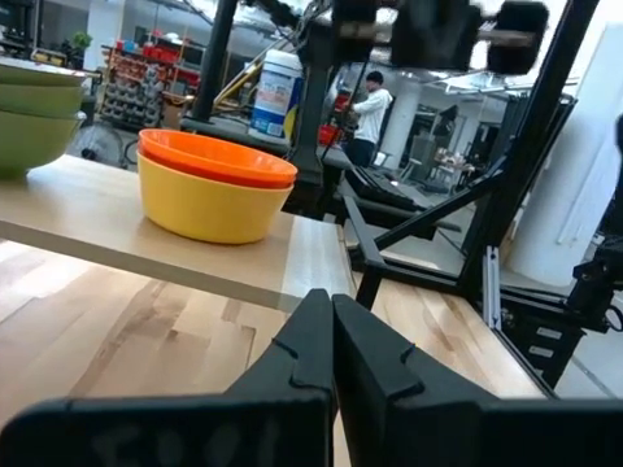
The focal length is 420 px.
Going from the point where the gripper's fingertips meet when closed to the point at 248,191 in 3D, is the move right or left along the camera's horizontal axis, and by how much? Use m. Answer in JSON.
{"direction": "left", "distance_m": 0.048}

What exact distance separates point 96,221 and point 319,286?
0.154m

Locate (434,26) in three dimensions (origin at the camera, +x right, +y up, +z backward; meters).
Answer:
(0.104, 0.176, -0.360)

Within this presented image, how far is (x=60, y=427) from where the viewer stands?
3.5 cm

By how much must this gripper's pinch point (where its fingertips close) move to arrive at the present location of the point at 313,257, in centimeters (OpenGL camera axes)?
(-0.5, 0.3, -19.5)

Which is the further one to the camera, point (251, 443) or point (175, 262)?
point (175, 262)

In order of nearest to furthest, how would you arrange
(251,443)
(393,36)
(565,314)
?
(251,443) → (393,36) → (565,314)

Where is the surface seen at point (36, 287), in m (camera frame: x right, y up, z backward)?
(-0.283, -0.056, -0.419)

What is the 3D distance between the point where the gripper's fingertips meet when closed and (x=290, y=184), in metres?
0.209

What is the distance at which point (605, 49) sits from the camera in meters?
3.052

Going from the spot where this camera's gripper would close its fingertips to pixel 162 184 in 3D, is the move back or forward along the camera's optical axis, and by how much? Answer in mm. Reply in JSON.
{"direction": "forward", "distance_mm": 159}

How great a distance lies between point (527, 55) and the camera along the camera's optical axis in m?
0.390

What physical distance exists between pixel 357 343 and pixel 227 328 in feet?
1.298

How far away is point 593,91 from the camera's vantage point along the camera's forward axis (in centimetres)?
312.8

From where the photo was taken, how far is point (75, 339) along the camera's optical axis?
36.3 centimetres

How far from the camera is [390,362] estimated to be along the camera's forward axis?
0.069 m

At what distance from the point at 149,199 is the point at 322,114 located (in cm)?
49.8

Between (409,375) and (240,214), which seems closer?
(409,375)

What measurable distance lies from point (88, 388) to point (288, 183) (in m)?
0.220

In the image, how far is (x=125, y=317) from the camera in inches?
16.30

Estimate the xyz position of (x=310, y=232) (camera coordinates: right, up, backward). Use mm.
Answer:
(-1, 0, -369)

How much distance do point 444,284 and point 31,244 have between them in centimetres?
99.8

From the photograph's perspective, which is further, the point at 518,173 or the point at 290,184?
the point at 518,173

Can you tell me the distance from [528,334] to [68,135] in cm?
123.9

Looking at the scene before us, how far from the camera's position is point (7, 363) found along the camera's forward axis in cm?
31.4

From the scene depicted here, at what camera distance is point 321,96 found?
719 mm

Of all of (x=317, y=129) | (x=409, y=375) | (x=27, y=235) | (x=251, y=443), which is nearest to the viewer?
(x=251, y=443)
